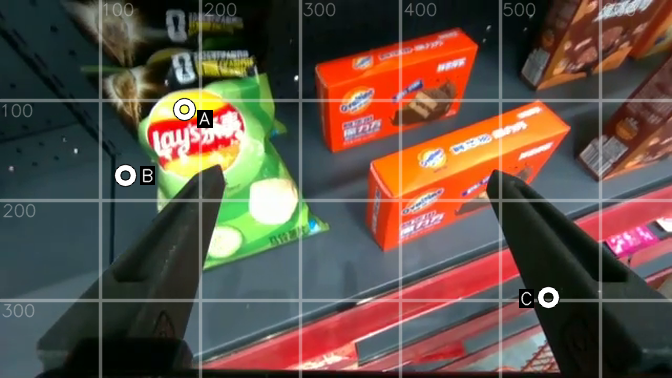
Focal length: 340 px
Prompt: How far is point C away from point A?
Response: About 11.0 inches

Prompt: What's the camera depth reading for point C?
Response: About 3.5 inches

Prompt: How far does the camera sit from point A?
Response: About 11.1 inches

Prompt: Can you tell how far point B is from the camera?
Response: About 16.8 inches

